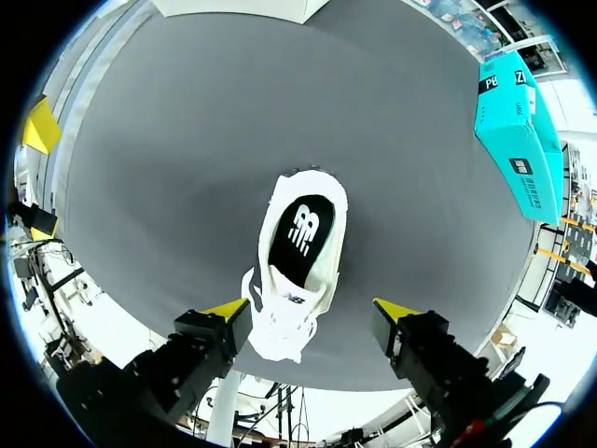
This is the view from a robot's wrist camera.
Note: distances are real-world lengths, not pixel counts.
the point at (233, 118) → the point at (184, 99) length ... 4.1 inches
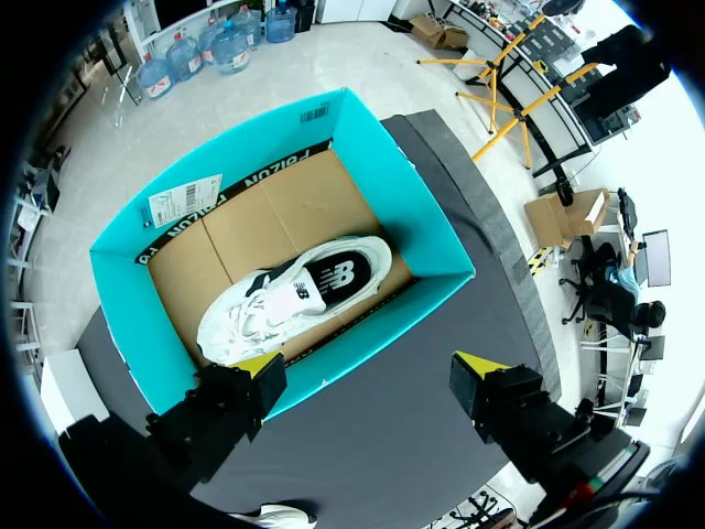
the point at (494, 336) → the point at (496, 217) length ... 10.4 inches
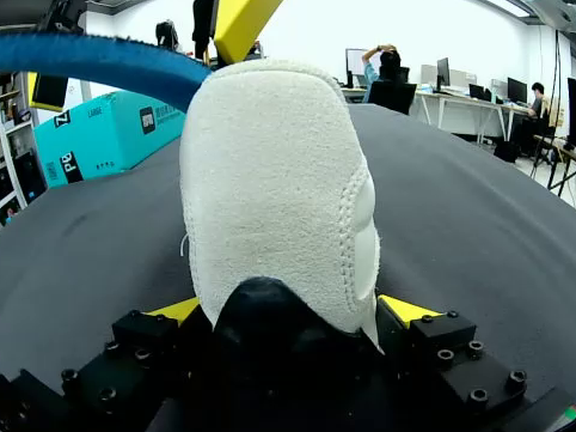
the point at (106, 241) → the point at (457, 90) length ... 152.0 inches
